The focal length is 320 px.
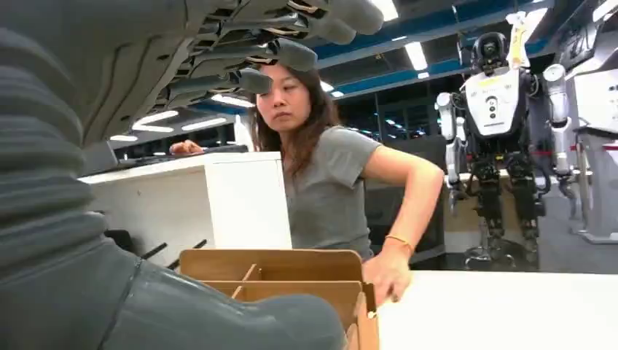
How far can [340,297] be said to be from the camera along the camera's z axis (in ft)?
0.725

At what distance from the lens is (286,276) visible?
0.846 ft

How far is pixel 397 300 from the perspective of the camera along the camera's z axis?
1.500ft

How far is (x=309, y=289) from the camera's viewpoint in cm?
22.8

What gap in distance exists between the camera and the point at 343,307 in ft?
0.721

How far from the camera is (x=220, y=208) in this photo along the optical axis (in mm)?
488

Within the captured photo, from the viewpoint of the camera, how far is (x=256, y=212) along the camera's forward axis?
1.821 feet

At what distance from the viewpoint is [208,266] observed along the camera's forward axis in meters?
0.281

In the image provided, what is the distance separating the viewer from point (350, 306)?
0.717 feet
